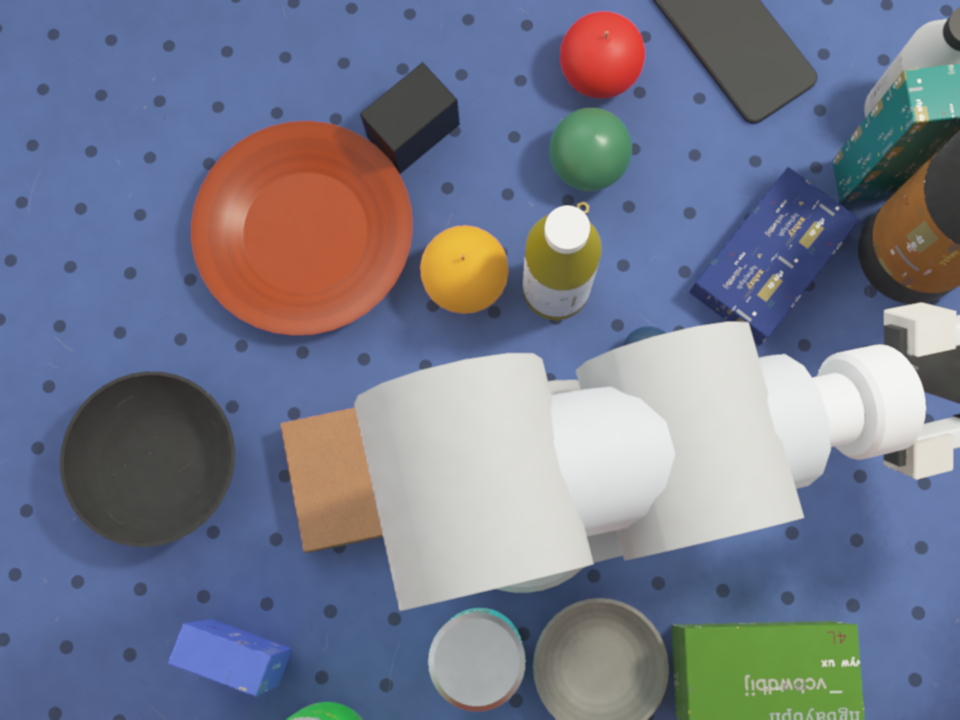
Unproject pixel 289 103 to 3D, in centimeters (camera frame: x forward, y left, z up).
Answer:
(101.0, 16.2, 21.8)

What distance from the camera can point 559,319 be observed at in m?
0.969

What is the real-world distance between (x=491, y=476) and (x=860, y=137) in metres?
0.490

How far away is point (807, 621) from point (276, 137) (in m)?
0.578

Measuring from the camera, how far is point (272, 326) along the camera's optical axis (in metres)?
0.955

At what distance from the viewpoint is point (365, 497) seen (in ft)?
3.029

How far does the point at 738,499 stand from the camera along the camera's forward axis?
0.637 metres

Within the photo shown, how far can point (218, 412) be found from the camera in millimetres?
930

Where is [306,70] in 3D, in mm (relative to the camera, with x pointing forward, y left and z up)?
(1015, 148, 248)

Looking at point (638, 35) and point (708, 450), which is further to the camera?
point (638, 35)

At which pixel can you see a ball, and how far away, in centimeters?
(590, 149), 93.0 centimeters

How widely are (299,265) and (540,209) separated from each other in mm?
205

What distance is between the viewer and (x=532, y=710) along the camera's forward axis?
36.11 inches

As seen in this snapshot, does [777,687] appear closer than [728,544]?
Yes

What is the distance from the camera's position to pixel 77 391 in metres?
0.969

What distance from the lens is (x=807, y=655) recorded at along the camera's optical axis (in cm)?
85.7

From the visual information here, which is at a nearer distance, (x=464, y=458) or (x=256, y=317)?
(x=464, y=458)

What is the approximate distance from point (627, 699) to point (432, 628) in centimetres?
16.0
